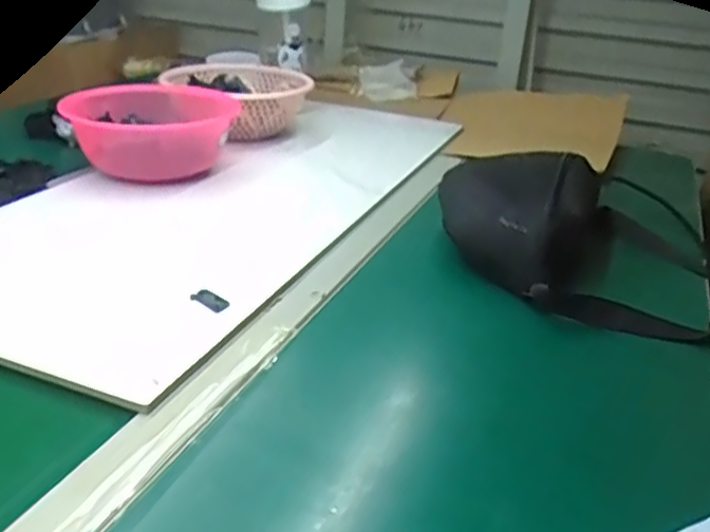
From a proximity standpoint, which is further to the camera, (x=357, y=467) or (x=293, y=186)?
(x=293, y=186)

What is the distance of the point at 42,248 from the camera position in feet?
2.182

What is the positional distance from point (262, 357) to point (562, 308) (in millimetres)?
246

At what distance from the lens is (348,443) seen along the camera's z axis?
41.6cm

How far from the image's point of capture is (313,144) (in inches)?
36.89

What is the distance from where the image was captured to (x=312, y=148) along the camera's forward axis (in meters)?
0.920

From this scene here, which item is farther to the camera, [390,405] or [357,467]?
[390,405]

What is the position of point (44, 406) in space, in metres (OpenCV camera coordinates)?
(-0.200, 0.091, 0.444)

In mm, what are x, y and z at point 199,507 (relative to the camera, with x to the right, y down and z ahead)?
(-82, 127, 362)

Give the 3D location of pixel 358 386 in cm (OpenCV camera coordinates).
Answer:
(0.2, 8.1, 46.3)

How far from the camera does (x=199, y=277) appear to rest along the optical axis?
640mm

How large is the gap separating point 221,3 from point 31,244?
115.6 centimetres

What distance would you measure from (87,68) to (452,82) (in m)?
0.734

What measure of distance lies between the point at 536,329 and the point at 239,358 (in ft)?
0.800

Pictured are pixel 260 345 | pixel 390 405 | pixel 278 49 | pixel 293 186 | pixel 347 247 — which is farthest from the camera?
pixel 278 49

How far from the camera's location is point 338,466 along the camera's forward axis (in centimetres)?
40.0

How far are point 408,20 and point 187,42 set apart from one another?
527mm

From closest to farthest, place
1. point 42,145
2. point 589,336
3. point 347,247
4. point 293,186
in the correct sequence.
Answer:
point 589,336 → point 347,247 → point 293,186 → point 42,145

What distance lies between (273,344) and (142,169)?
0.325m

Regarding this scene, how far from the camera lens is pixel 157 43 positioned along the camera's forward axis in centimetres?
150.8

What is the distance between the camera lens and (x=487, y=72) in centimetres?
117.4

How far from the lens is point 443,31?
4.092ft

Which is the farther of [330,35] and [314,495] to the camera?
[330,35]
